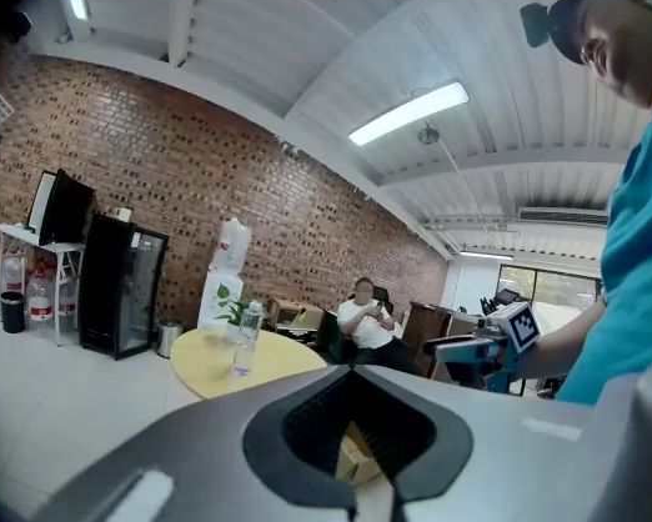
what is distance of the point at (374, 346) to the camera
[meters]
1.99 m.

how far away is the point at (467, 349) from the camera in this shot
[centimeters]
23 cm.

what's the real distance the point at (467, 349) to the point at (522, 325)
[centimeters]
13 cm.

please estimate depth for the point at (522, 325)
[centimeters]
21 cm.

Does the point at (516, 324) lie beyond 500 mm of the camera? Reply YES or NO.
NO.

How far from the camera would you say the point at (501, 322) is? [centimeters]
23 cm.

